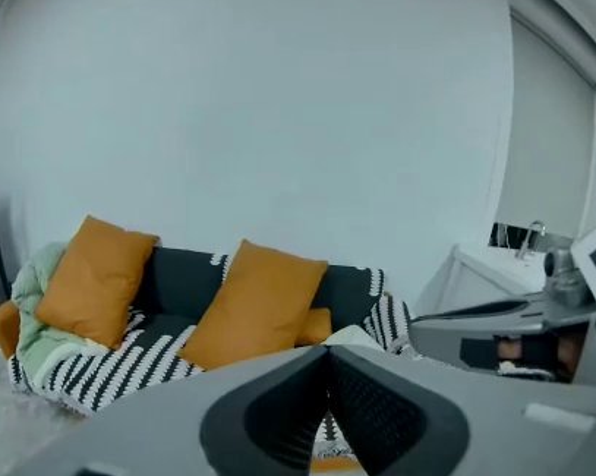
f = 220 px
depth of pixel (183, 243) (cm): 102.1
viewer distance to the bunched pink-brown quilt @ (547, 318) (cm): Not visible
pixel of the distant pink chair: Distant pink chair not visible
pixel of the orange pillows: (255, 303)
pixel (409, 188) depth (from camera) (cm): 94.3
